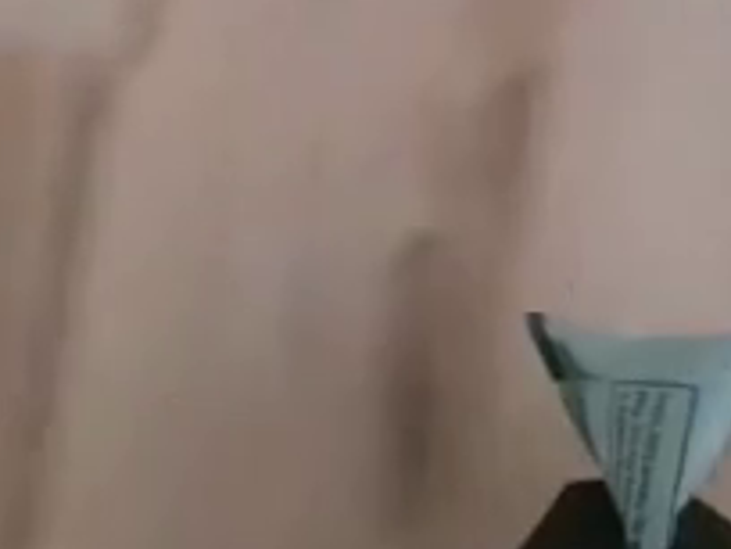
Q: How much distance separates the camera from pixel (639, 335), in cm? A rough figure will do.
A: I'd say 12 cm.
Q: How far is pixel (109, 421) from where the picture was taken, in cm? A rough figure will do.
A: About 13 cm.
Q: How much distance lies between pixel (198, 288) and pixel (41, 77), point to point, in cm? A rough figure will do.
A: 3 cm or so.
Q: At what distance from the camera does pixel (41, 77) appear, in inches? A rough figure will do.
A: I'd estimate 6 in.
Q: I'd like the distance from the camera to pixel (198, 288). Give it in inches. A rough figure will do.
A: That's 5 in.
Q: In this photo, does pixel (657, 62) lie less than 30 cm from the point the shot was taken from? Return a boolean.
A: True
